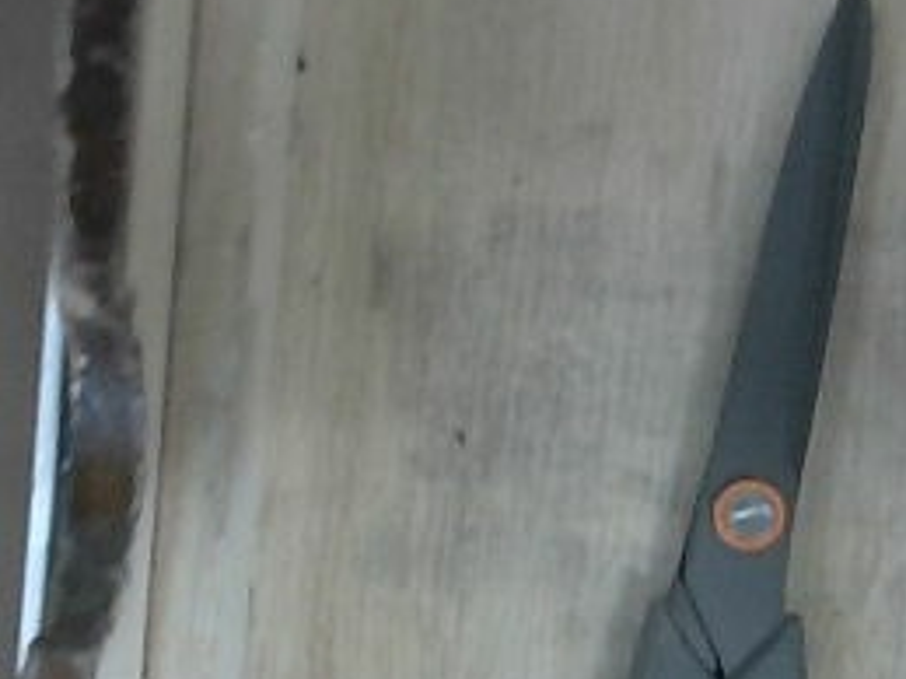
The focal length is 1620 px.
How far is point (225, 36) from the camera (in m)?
0.206
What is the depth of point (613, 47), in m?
0.242
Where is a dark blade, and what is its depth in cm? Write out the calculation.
Location: (760, 439)
Edges: (721, 647), (833, 13)
Span in pixels = √((833 − 721)² + (647 − 13)²) = 644 px
True span ≈ 9.5 cm
Depth = focal length × true span / span in pixels = 1620 × 9.5 / 644 = 23.9 cm
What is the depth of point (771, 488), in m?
0.237
